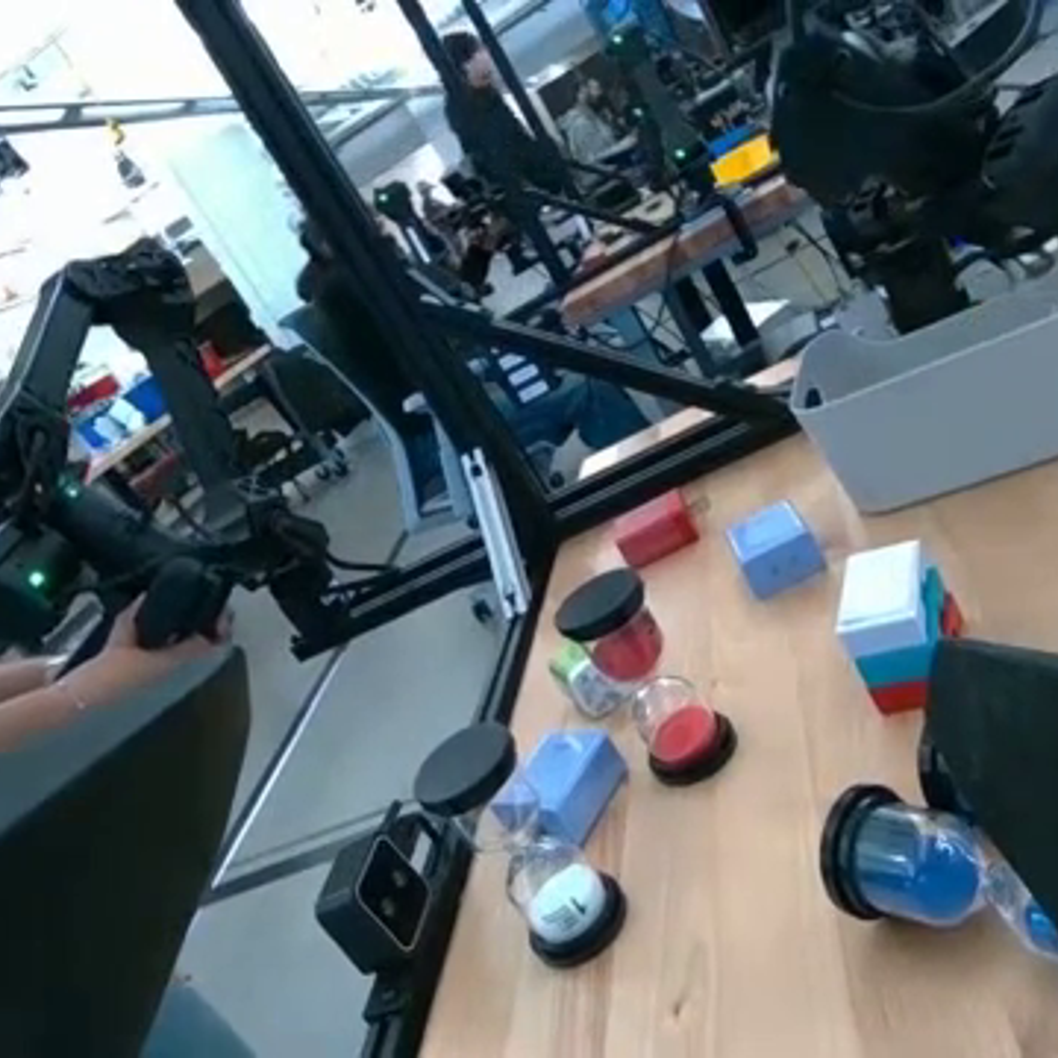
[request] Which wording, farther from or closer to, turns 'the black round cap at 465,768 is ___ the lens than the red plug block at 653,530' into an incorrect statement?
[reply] farther from
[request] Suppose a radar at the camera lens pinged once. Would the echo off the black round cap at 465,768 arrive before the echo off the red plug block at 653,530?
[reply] yes
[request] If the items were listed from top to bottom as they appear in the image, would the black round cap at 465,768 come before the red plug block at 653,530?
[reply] no
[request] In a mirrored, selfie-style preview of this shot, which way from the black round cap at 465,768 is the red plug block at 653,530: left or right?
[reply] left
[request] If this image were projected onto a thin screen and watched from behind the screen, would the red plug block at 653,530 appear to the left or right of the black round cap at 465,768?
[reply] left
